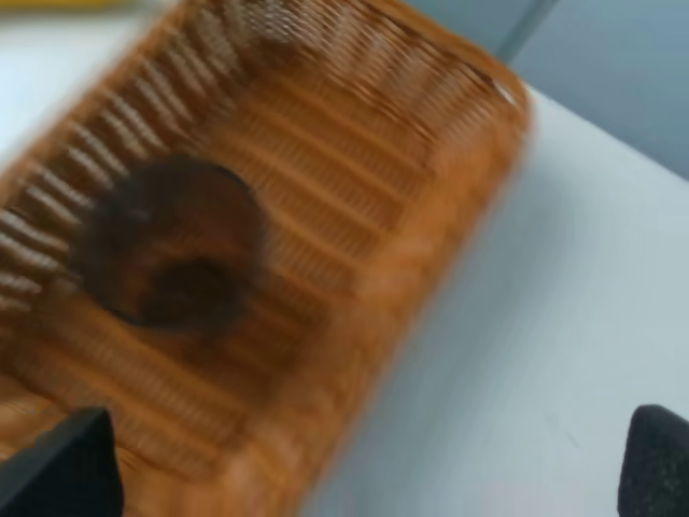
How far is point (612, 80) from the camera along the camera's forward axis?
1.824 feet

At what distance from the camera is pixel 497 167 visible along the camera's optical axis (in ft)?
1.086

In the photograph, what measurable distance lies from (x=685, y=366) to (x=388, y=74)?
24.9 centimetres

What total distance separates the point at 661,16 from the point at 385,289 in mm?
330

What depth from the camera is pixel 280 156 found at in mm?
379

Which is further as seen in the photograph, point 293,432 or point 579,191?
point 579,191

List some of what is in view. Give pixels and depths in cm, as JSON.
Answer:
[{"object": "blurred cup", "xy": [173, 260], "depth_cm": 33.5}]

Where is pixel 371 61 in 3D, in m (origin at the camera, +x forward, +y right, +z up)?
(0.377, 0.017, 0.117)

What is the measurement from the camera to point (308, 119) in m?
0.390

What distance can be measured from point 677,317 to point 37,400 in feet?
1.203

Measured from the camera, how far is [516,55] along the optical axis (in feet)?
1.935

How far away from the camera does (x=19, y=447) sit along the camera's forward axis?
289 millimetres

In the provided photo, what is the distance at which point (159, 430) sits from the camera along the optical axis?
32.2 centimetres

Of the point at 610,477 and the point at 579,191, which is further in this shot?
the point at 579,191

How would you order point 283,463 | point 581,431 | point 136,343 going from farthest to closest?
1. point 581,431
2. point 136,343
3. point 283,463

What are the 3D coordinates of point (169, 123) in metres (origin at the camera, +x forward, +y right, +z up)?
(0.363, -0.096, 0.078)

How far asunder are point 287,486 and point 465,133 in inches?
8.50

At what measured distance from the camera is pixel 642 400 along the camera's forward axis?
0.383 m
